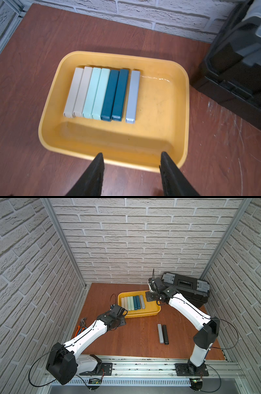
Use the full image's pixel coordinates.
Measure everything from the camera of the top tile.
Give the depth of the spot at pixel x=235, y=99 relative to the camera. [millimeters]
247 mm

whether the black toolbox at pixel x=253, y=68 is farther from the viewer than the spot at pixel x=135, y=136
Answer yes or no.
no

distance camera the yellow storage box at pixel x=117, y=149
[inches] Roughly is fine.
12 in

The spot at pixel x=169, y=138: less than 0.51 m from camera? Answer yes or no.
yes

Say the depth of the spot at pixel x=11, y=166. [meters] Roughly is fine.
0.32 m

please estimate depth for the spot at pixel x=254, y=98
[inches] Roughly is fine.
8 in

